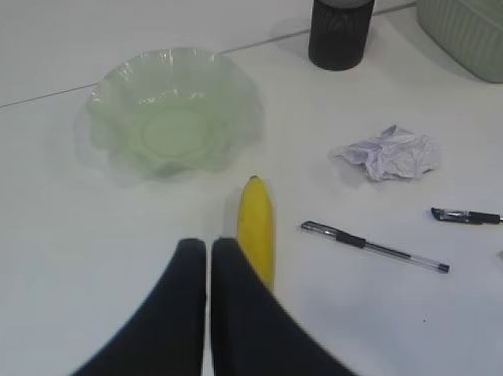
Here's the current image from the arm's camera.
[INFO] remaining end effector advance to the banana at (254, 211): 36.7 centimetres
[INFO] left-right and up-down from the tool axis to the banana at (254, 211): right by 5.6 centimetres, down by 18.3 centimetres
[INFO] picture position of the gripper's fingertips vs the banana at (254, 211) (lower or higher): lower
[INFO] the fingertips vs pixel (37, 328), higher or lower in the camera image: higher
